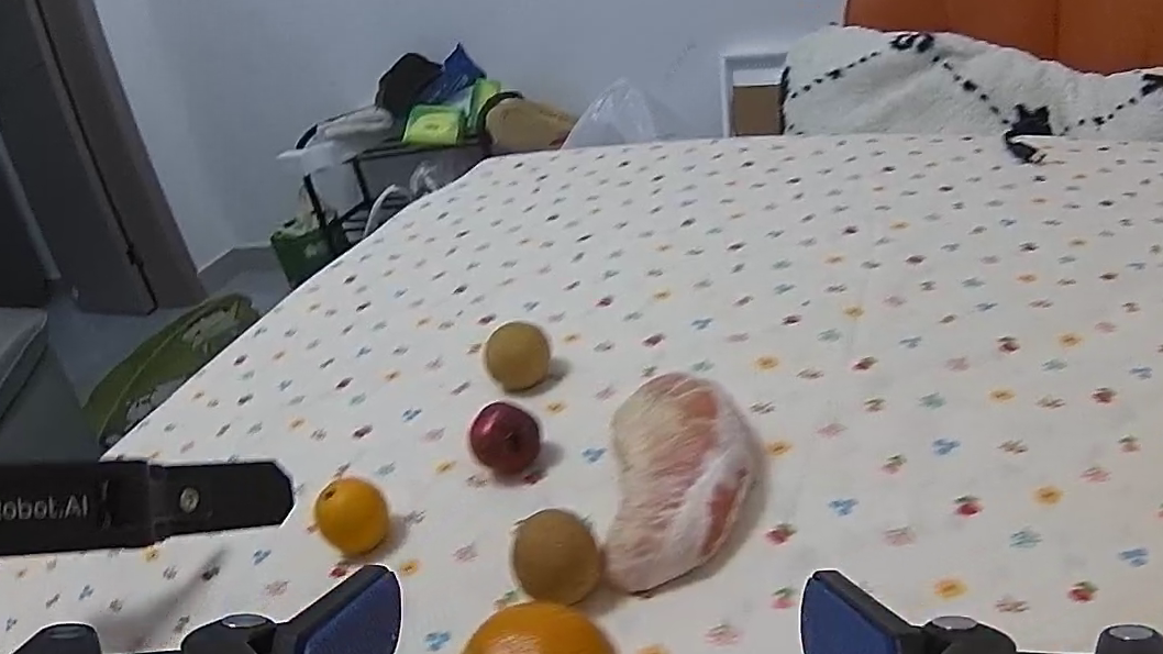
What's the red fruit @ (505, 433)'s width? Approx. 24 millimeters
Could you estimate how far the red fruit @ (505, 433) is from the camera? Approx. 270 millimeters
